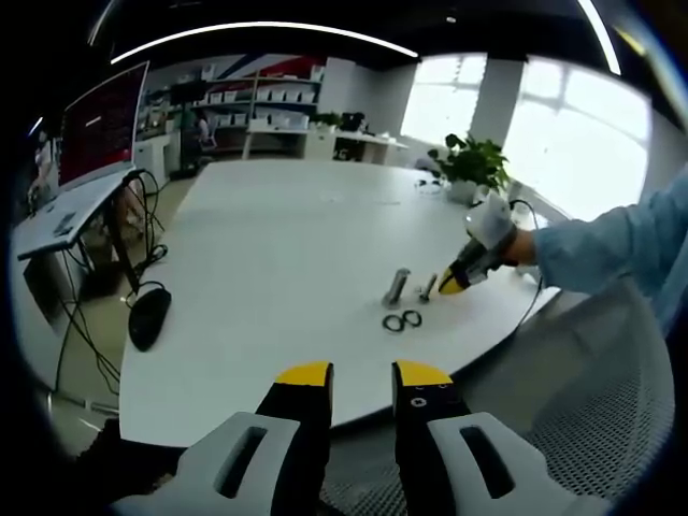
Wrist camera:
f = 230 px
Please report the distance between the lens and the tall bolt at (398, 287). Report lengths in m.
Roughly 0.357m.

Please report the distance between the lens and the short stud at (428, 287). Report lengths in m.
Roughly 0.391m.

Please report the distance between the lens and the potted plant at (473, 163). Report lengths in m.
Roughly 0.876m.

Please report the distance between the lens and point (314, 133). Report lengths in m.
Roughly 2.603m.

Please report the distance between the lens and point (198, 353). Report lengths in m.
Roughly 0.230m.

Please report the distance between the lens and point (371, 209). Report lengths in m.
Roughly 0.701m.

